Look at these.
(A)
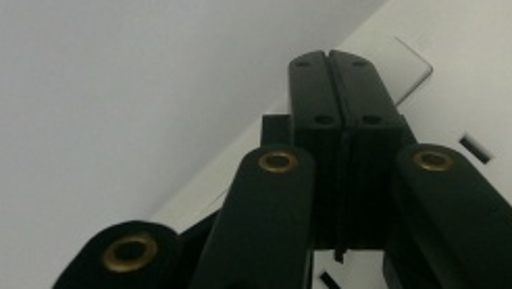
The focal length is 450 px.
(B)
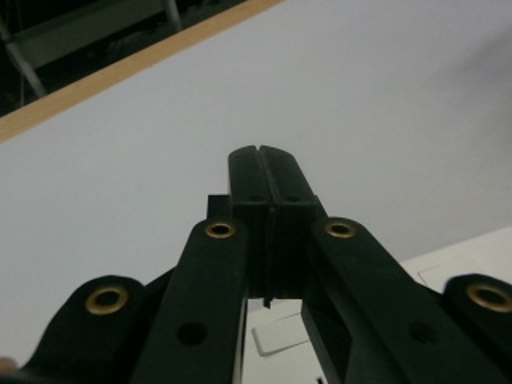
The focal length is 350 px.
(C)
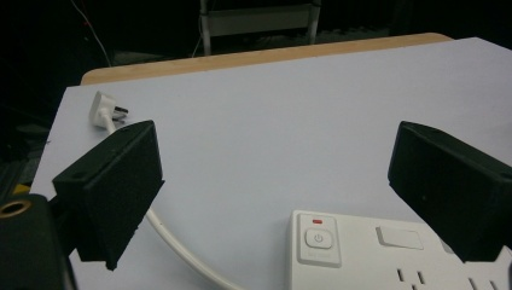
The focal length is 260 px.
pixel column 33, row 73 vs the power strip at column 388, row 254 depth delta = 1024 mm
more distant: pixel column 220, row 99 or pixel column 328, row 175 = pixel column 220, row 99
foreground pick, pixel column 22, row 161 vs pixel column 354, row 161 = pixel column 354, row 161
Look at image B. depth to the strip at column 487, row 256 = 185 mm
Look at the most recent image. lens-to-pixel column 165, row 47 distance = 1911 mm
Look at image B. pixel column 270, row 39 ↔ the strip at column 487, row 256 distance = 365 mm
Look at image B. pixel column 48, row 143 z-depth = 346 mm
